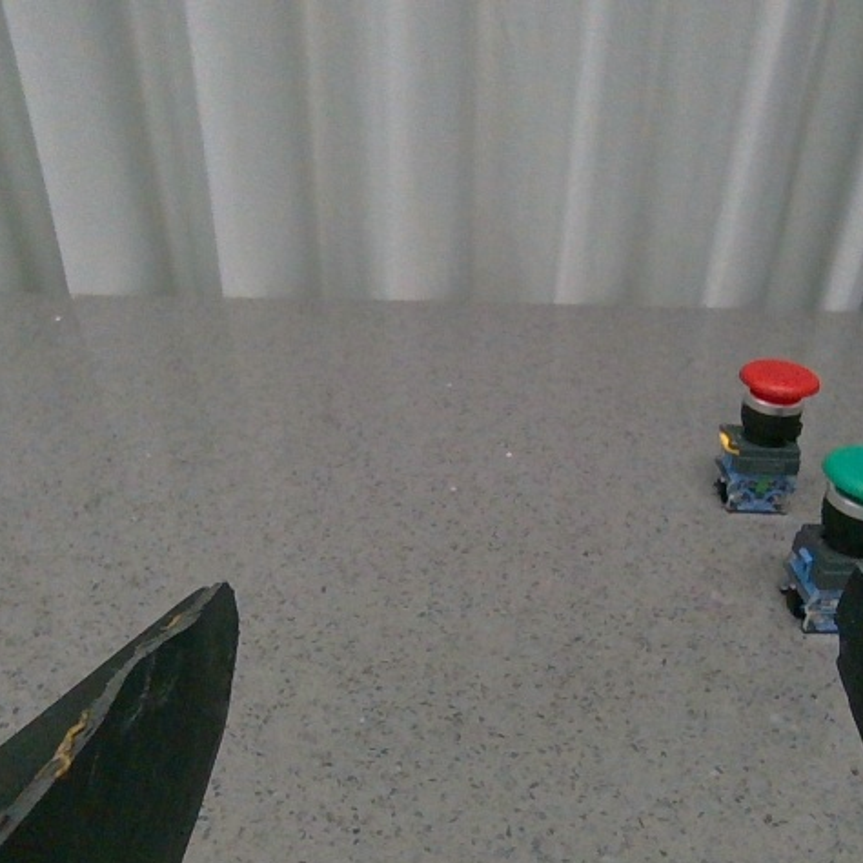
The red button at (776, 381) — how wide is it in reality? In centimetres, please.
3.5 cm
